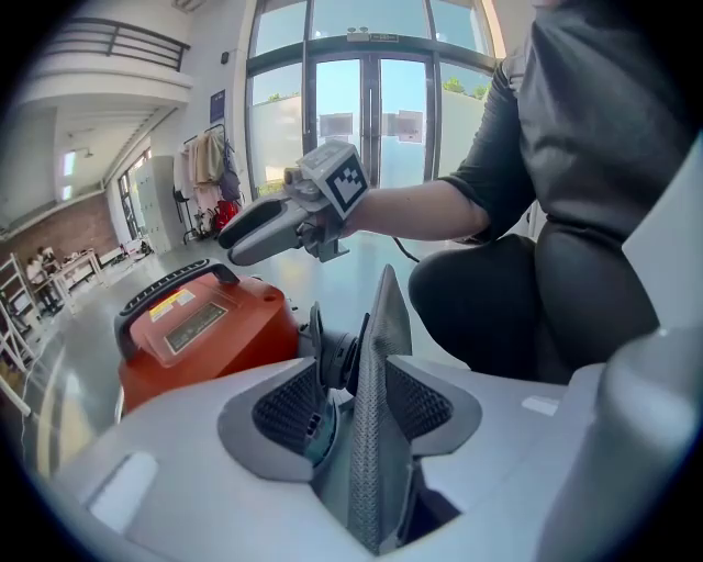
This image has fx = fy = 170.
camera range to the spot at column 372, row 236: 1.69 m
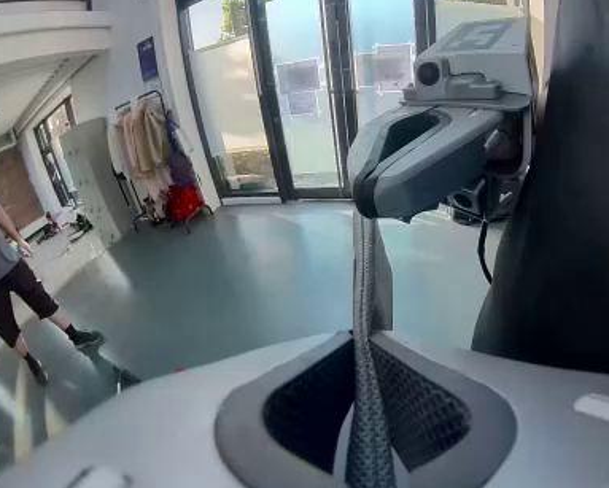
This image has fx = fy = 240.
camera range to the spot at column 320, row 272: 1.69 m
